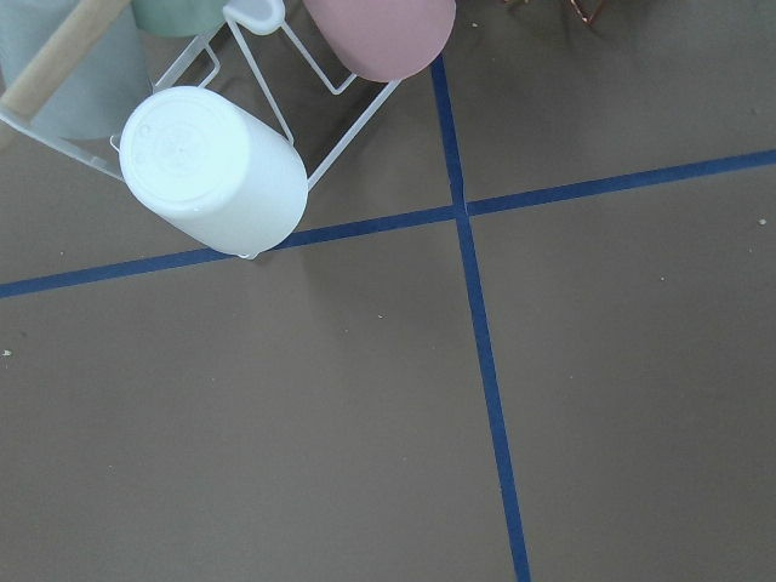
Q1. For a two-finger grasp, how wide is the white cup?
A1. 2.4 inches

Q2. I'm curious how long the white cup is.
A2. 4.0 inches

Q3. For this image, determine the depth of the white cup.
A3. 9.4 inches

